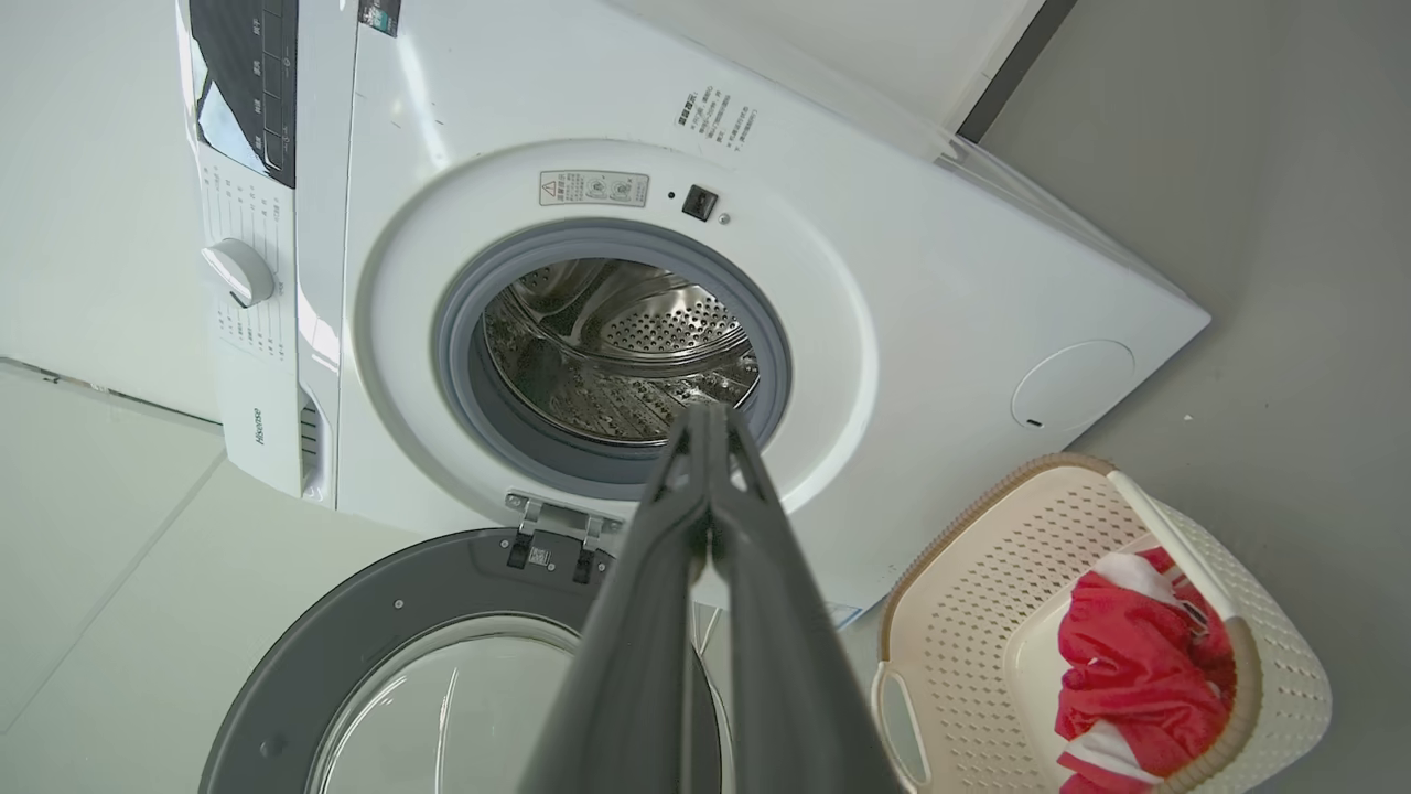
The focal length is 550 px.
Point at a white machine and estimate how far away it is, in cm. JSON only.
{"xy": [556, 233], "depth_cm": 43.4}
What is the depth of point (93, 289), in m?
1.075
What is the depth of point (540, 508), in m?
0.651
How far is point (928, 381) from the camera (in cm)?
50.8
